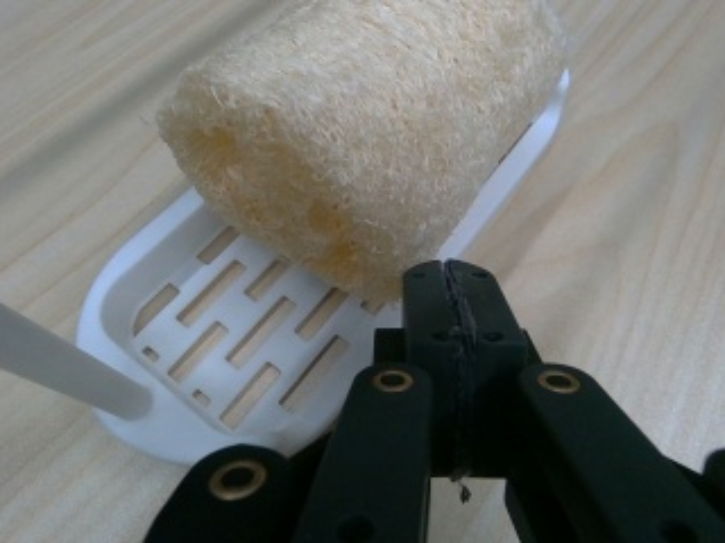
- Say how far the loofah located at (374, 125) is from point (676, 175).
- 4.5 in.
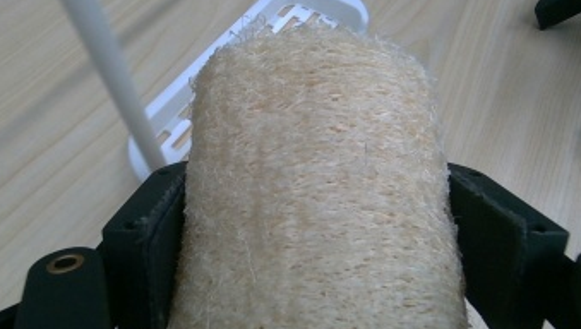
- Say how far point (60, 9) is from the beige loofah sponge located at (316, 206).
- 9.8 in.
